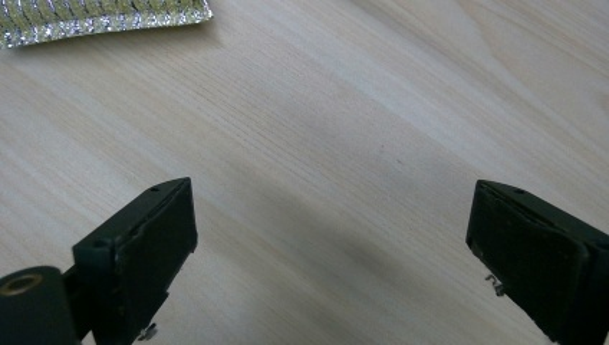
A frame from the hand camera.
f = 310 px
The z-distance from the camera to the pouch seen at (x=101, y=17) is 14.1 centimetres.
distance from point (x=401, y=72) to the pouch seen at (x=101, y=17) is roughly 14.1 centimetres
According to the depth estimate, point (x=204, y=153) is 14.1 centimetres from the camera.
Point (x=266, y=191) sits 14.0 centimetres from the camera.
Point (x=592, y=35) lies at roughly 15.7 centimetres from the camera.
